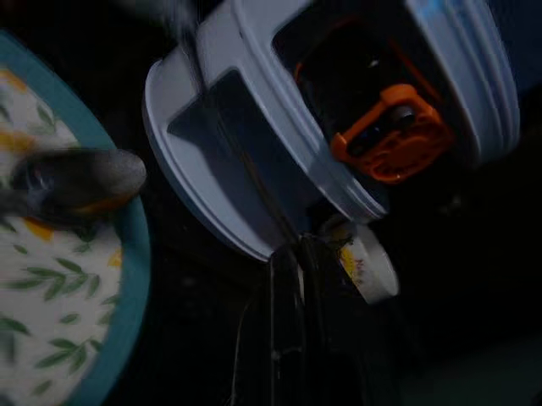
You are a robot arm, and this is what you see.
Find which of point (x=356, y=238) and point (x=102, y=384) lies farther from the camera. Reply in plain English.
Point (x=356, y=238) is further away.
Camera distance of point (x=352, y=273)? Give it in centimeters. Reply in plain English.
It's roughly 34.5cm from the lens.
Is point (x=326, y=167) less than 14cm away from where the picture was taken?
nope
At what distance from the camera does point (x=45, y=271) appear? Give it in centimeters. Reply in plain English.
14.7cm from the camera.
please estimate depth for point (x=83, y=315)
Give it in centimeters. Reply in plain English.
Approximately 15.0cm.
need distance point (x=326, y=167) to point (x=45, y=271)
Give it in centimeters. Reply in plain English.
Somewhere around 17.8cm.
Has point (x=308, y=308) got more than 9cm of space between it and the camera?
nope
